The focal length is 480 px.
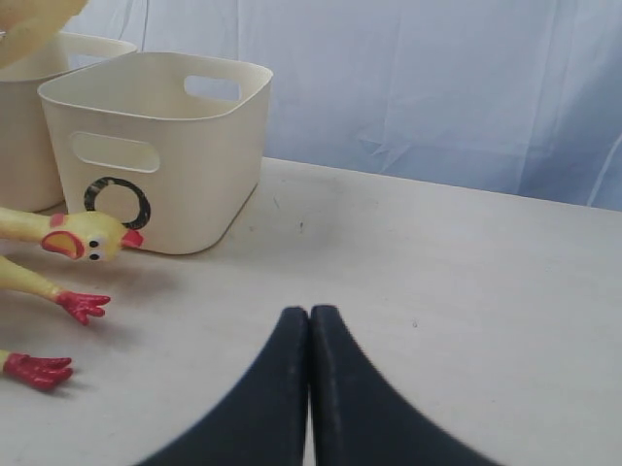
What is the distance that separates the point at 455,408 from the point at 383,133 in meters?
0.529

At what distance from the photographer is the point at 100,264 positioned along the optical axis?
448 mm

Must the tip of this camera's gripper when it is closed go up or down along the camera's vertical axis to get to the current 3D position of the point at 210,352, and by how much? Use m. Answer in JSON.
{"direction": "down", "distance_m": 0.075}

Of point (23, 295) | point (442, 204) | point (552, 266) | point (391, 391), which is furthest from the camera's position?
point (442, 204)

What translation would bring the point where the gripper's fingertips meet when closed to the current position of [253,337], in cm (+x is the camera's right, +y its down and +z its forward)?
(-4.4, 6.8, 26.2)

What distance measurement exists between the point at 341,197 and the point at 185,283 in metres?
0.255

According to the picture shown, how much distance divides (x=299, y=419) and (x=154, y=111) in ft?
1.990

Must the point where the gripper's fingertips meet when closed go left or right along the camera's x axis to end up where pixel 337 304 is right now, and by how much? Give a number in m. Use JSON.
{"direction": "right", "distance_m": 0.026}

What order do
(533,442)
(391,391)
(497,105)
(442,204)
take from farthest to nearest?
(497,105), (442,204), (533,442), (391,391)

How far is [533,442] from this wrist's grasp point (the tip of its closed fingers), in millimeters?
278

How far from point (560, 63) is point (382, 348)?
1.760 ft

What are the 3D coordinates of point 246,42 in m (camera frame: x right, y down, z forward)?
(-0.101, -0.273, 0.770)

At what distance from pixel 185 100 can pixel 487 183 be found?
50.0 cm

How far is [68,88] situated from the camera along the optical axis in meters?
0.469

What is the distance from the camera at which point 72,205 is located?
453 mm

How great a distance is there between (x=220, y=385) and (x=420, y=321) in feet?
0.588

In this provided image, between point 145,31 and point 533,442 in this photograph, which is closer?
point 533,442

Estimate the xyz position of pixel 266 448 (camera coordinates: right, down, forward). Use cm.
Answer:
(-0.6, 3.0, 6.2)

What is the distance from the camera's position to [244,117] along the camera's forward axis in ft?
1.559

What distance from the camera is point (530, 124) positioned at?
0.742 m

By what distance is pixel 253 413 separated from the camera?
7.2 cm

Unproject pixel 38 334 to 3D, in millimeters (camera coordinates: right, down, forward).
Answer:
(-205, 92, 365)

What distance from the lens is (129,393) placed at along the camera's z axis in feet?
1.071

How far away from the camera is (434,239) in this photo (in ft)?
1.788

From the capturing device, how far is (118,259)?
45.7cm

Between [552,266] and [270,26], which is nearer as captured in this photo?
[552,266]

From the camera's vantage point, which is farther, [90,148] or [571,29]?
[571,29]
